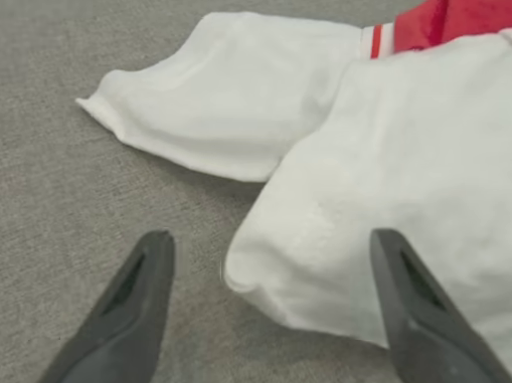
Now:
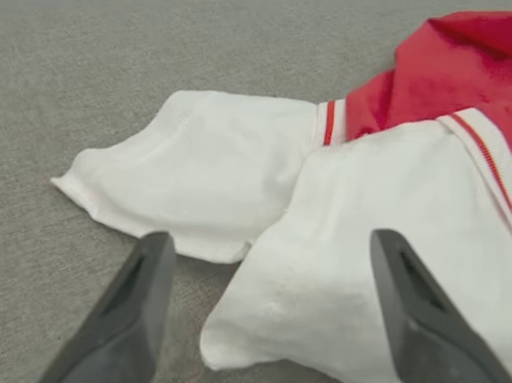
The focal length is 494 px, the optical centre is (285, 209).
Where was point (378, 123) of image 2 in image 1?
[431, 42]
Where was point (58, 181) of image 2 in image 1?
[85, 102]
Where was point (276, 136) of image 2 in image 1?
[316, 57]
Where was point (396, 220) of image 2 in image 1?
[450, 134]
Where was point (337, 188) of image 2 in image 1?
[384, 96]
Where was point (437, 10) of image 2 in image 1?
out of view
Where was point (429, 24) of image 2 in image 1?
out of view
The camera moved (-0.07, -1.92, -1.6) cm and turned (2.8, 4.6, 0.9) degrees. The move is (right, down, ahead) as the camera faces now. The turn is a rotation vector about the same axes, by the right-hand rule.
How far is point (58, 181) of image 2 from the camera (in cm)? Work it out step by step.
Match in image 1: (85, 102)
Lens distortion: small
Without the rotation = (85, 102) rotated by (-2.8, -4.6, -0.9) degrees = (38, 127)
Shift in y = 127 − 181 = -54 px
Pixels from centre = 127 − 209 = -82 px
Depth = (focal length × move down − pixels from centre × move ahead) / shift = (494 × (-1.92) − (-82) × (-1.6)) / (-54) = (-948.48 − 131.2) / (-54) = -1079.68 / (-54) = 20.0 cm
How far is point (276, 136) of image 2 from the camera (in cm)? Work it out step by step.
Match in image 1: (316, 57)
Lens distortion: small
Without the rotation = (316, 57) rotated by (-2.8, -4.6, -0.9) degrees = (274, 83)
Shift in y = 83 − 136 = -53 px
Pixels from centre = 83 − 209 = -126 px
Depth = (focal length × move down − pixels from centre × move ahead) / shift = (494 × (-1.92) − (-126) × (-1.6)) / (-53) = (-948.48 − 201.6) / (-53) = -1150.08 / (-53) = 21.7 cm
